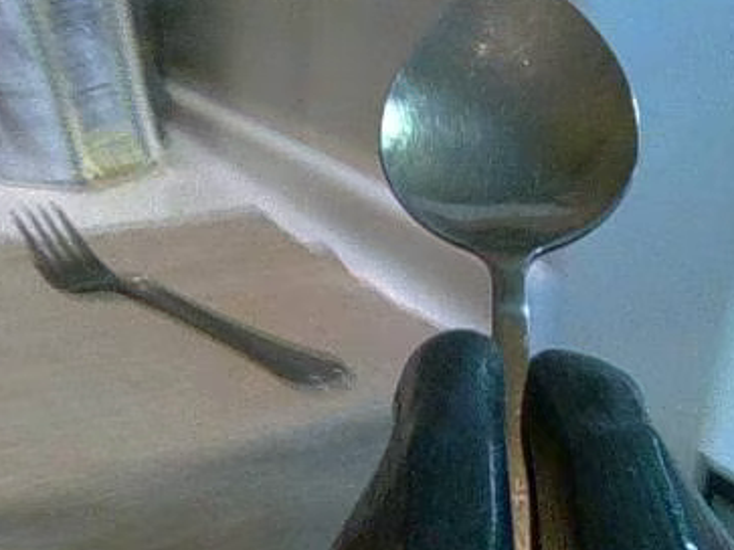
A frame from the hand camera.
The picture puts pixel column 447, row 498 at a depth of 66 mm.
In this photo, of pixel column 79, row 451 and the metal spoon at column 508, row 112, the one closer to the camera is the metal spoon at column 508, row 112.
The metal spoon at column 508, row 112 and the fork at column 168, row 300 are 221 mm apart.
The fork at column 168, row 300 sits 331 mm from the camera.
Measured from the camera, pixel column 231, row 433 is 240 mm away.
